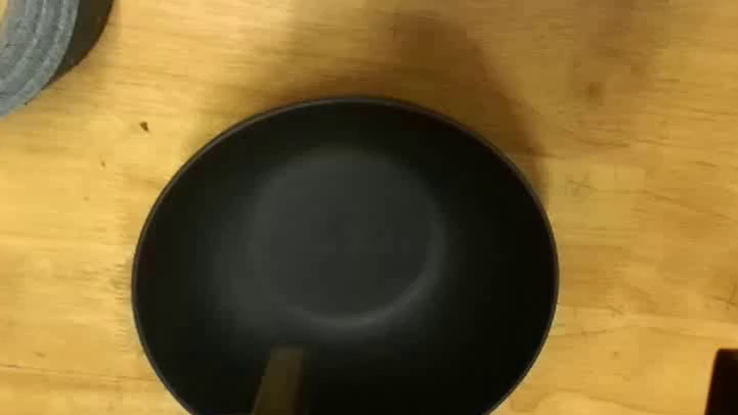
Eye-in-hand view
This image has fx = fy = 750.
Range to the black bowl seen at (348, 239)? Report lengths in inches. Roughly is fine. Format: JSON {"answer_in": 14}
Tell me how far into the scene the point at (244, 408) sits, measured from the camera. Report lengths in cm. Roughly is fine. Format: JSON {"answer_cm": 34}
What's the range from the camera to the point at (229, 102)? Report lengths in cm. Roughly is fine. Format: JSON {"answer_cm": 34}
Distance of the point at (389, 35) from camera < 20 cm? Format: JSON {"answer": false}
